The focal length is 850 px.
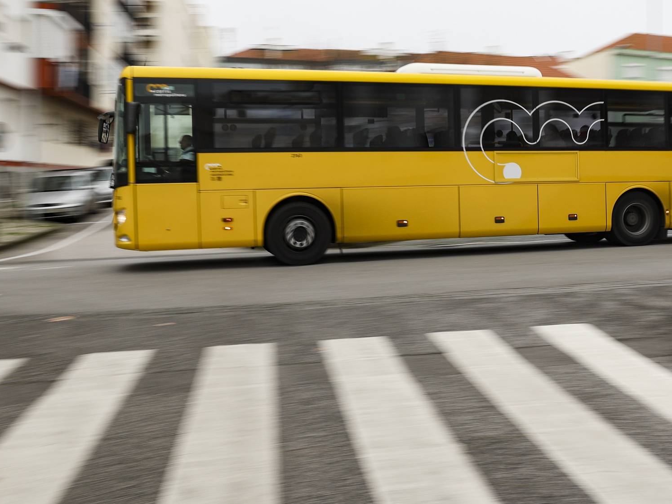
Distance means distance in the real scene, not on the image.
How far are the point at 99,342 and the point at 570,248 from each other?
1015 cm

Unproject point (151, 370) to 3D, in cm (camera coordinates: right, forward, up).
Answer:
(-127, 592, -82)

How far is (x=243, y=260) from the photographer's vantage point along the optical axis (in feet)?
47.4

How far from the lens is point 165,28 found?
63822 millimetres

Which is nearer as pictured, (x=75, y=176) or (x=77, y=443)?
(x=77, y=443)

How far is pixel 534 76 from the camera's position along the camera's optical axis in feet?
46.3

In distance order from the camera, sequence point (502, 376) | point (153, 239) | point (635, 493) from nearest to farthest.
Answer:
point (635, 493), point (502, 376), point (153, 239)

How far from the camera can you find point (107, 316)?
26.6ft

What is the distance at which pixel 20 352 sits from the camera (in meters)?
6.67

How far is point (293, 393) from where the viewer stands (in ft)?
17.1

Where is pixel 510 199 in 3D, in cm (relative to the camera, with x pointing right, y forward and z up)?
(287, 1379, 86)

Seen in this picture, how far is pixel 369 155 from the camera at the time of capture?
13201mm

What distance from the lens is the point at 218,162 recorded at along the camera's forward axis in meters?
12.6

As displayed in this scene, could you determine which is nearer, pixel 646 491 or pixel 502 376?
pixel 646 491

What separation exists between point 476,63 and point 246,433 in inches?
2381

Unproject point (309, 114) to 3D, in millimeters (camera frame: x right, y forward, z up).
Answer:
(-407, 12891, 2079)

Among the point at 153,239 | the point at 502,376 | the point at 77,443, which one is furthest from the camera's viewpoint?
the point at 153,239

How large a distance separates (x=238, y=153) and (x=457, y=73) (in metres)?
3.87

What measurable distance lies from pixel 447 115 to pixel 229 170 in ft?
11.8

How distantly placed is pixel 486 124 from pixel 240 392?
9473mm

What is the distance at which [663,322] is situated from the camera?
7016 mm

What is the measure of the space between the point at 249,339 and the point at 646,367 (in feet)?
10.0

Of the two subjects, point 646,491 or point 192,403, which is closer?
point 646,491
